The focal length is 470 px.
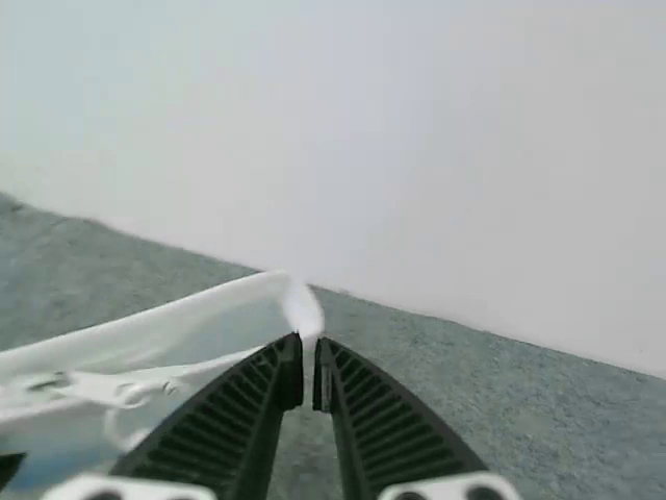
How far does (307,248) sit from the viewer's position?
0.497 meters

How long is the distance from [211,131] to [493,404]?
36.3 cm

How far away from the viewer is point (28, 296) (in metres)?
0.398

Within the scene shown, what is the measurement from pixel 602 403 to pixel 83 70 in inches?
23.03

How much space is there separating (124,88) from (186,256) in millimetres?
175

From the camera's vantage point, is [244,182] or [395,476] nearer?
[395,476]

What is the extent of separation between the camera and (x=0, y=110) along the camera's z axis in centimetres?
49.1

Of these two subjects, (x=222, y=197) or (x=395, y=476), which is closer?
(x=395, y=476)

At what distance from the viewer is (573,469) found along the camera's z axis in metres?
0.361

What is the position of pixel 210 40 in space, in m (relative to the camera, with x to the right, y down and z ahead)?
(-0.119, -0.190, 0.425)

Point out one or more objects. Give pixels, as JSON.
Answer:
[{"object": "pouch", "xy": [302, 310]}]

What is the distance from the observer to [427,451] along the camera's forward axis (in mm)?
86

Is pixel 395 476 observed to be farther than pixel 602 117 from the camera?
No

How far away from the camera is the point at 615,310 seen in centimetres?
46.1

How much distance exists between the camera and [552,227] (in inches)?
17.09

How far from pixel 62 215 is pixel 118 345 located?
0.460 meters

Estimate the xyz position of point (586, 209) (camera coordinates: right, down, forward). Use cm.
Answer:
(21.6, -3.6, 41.8)

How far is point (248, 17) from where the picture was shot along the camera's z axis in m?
0.410
